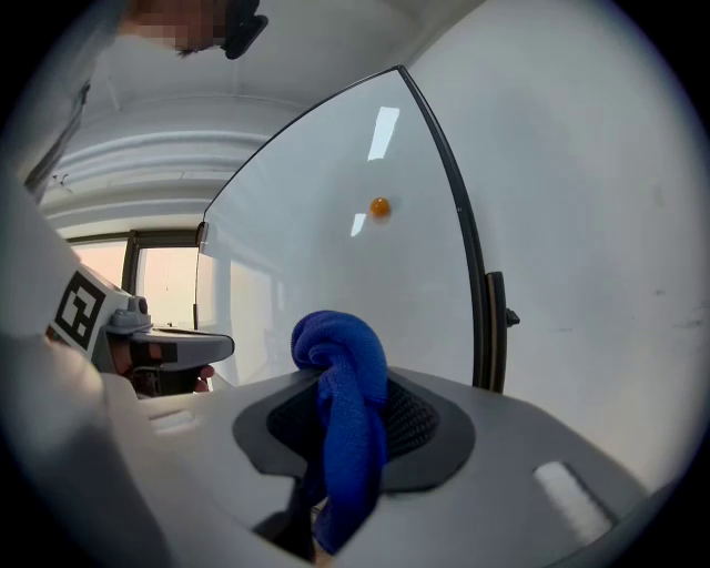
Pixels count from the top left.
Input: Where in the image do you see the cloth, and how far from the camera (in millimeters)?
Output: (340, 344), 91 millimeters
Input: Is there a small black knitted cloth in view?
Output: no
